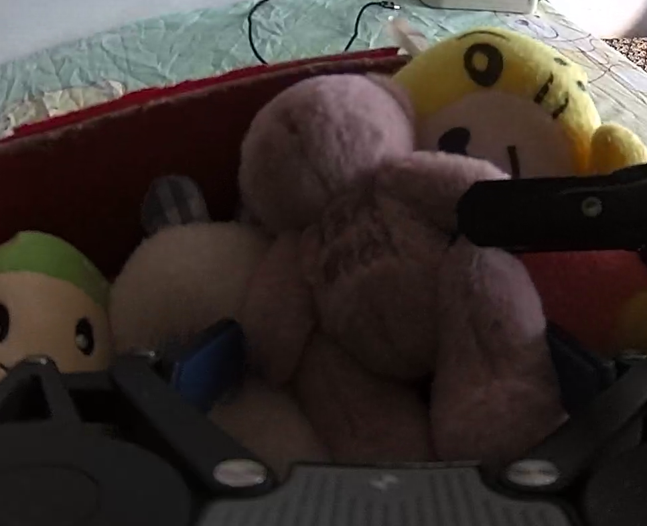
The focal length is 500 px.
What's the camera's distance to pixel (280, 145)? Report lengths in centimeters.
Roughly 14.9 cm
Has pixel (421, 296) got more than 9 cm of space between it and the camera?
Yep
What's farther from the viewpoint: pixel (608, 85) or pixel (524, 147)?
Pixel (608, 85)
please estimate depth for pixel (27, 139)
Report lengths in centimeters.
Roughly 17.7 cm
